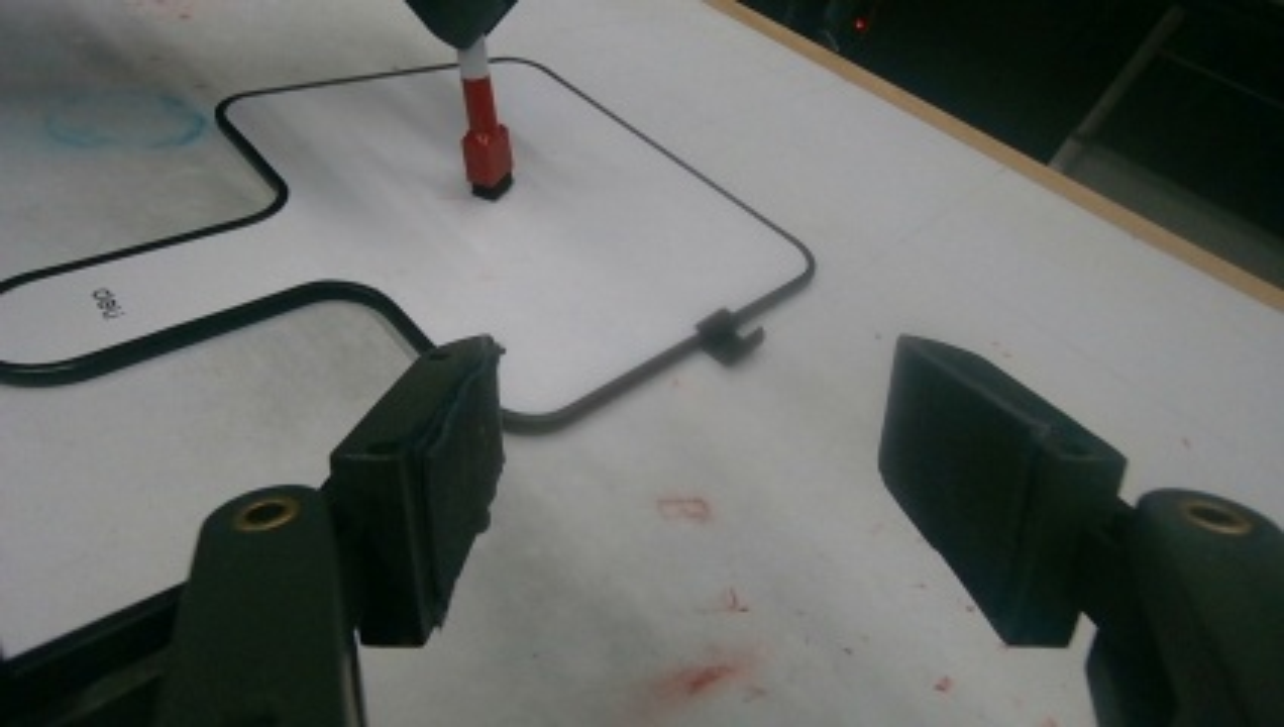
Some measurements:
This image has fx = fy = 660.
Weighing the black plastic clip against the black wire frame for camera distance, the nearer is the black wire frame.
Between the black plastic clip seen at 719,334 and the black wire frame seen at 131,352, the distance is 16.8 centimeters.
